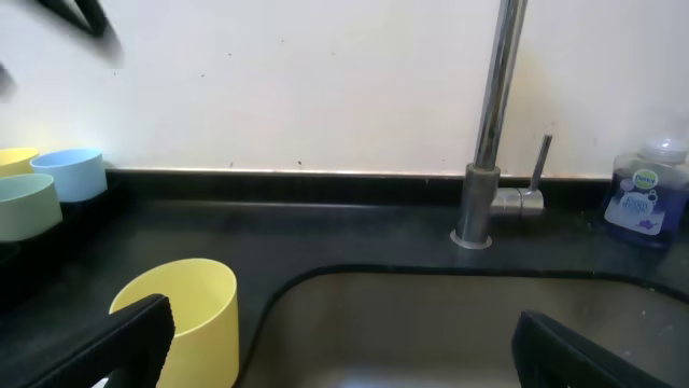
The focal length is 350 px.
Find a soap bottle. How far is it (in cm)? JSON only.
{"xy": [647, 195], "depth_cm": 40.6}
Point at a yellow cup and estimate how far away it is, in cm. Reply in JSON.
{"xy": [195, 280], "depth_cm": 26.1}
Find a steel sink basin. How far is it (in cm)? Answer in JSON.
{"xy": [364, 330], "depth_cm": 34.7}
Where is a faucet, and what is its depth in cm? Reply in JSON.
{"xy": [489, 201], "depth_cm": 39.7}
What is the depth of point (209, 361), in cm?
21.6
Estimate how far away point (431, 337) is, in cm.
33.5
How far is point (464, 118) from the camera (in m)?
0.48
